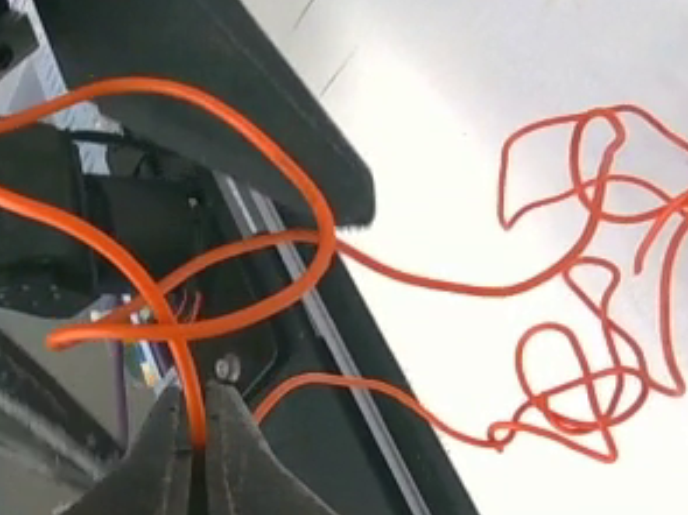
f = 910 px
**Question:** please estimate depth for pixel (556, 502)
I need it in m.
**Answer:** 0.327m

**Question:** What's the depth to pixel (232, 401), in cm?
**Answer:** 13.2cm

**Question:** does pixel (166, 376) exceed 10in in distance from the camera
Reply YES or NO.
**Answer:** YES

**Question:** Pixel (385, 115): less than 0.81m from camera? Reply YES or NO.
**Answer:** YES

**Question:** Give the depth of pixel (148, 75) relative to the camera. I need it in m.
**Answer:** 0.162m

